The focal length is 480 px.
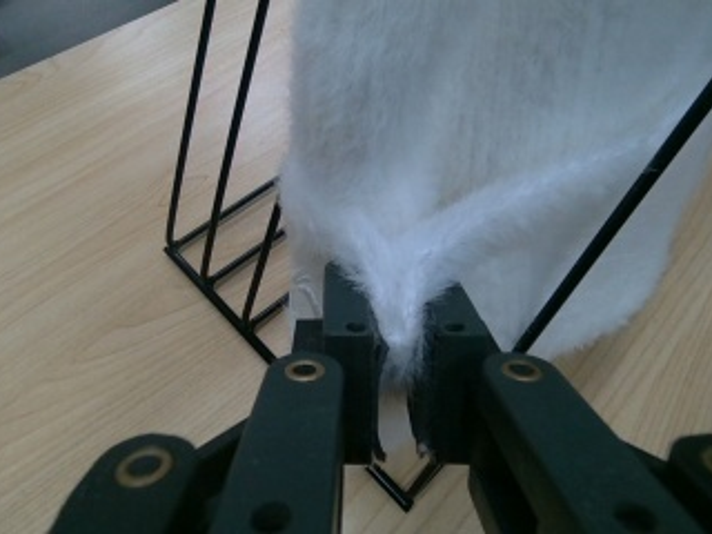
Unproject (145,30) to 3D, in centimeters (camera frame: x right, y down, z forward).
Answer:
(-16.2, -18.3, 36.3)

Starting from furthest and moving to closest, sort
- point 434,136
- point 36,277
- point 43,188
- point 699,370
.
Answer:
1. point 43,188
2. point 36,277
3. point 699,370
4. point 434,136

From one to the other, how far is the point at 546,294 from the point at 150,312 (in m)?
0.175

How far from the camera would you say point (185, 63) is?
336 millimetres

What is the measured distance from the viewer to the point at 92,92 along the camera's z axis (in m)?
0.316

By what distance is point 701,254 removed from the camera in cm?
24.0

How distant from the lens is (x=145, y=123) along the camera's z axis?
11.66 inches

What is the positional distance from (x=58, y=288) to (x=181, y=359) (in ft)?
0.248

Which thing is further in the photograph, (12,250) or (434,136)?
(12,250)

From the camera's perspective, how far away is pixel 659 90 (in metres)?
0.098

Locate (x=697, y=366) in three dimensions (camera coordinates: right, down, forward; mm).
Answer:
(142, 41, 206)

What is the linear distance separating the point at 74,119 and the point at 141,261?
0.441ft

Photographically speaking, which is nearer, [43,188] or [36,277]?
[36,277]

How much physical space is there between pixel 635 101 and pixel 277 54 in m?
0.294

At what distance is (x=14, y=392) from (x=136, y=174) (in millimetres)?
130

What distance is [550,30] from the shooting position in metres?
0.096

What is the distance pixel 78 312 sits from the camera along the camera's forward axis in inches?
8.50

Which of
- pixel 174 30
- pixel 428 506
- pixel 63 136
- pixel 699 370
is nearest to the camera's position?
pixel 428 506

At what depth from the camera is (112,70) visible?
33.1cm

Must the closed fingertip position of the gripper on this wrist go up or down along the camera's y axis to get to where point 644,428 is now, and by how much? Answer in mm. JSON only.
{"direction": "down", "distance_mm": 55}

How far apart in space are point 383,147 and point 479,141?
2.0cm

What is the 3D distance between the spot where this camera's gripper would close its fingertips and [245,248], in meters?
0.140

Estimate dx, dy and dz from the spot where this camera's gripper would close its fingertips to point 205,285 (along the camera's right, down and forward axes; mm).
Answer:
(-74, 1, 107)

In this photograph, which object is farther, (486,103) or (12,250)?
(12,250)

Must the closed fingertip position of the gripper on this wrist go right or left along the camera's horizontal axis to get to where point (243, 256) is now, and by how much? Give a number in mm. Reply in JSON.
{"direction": "left", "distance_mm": 59}

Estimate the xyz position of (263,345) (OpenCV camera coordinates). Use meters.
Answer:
(-0.039, 0.034, 0.204)

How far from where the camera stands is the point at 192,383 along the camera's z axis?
198mm
